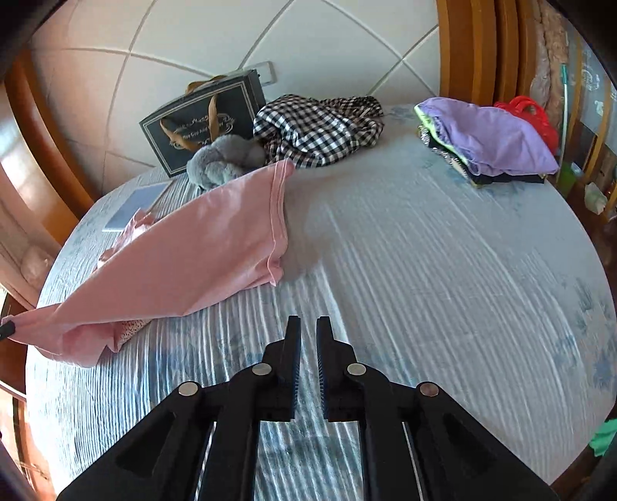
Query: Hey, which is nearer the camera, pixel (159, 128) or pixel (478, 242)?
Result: pixel (478, 242)
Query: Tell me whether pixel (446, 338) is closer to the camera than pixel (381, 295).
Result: yes
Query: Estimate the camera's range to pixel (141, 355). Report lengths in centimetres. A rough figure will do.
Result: 24 centimetres
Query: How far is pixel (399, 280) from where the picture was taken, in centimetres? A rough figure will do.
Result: 25 centimetres
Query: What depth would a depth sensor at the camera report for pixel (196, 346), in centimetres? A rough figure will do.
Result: 24 centimetres
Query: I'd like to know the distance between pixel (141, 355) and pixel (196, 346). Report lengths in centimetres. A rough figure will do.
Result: 10 centimetres
